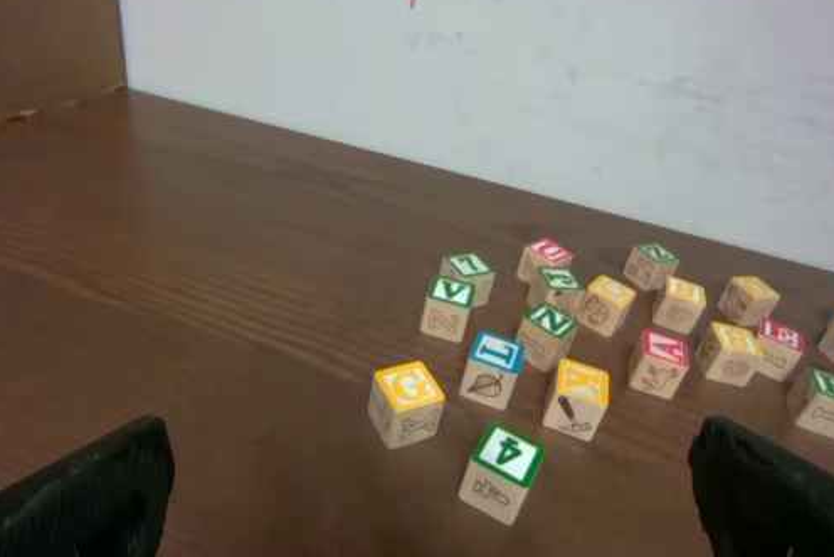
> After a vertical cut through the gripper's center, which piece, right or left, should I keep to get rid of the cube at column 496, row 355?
Left.
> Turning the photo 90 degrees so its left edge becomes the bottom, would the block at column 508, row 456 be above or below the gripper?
Above.
